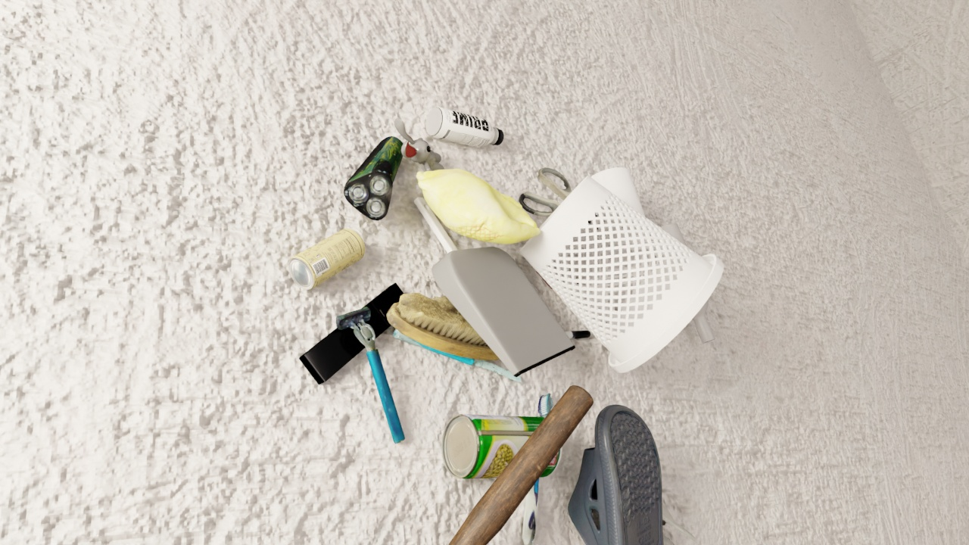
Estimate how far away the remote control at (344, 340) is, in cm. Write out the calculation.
Edge pixels: (306, 368), (403, 292)
Real size across the view ≈ 13.0 cm
Size in pixels = √((403 − 306)² + (368 − 292)²) = 123 px
Focal length ≈ 690 px
Distance = focal length × real size ÷ size in pixels = 690 × 13.0 ÷ 123 = 72.9 cm
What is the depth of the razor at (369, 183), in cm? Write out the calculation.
Edge pixels: (392, 136), (370, 219)
Real size across the view ≈ 10.0 cm
Size in pixels = √((392 − 370)² + (219 − 136)²) = 86 px
Distance = focal length × real size ÷ size in pixels = 690 × 10.0 ÷ 86 = 80.2 cm
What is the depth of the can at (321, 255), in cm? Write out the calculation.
Edge pixels: (291, 278), (362, 239)
Real size across the view ≈ 8.6 cm
Size in pixels = √((362 − 291)² + (278 − 239)²) = 81 px
Distance = focal length × real size ÷ size in pixels = 690 × 8.6 ÷ 81 = 73.3 cm
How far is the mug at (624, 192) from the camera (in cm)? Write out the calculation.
Edge pixels: (591, 175), (645, 217)
Real size across the view ≈ 10.7 cm
Size in pixels = √((645 − 591)² + (217 − 175)²) = 68 px
Distance = focal length × real size ÷ size in pixels = 690 × 10.7 ÷ 68 = 108.6 cm
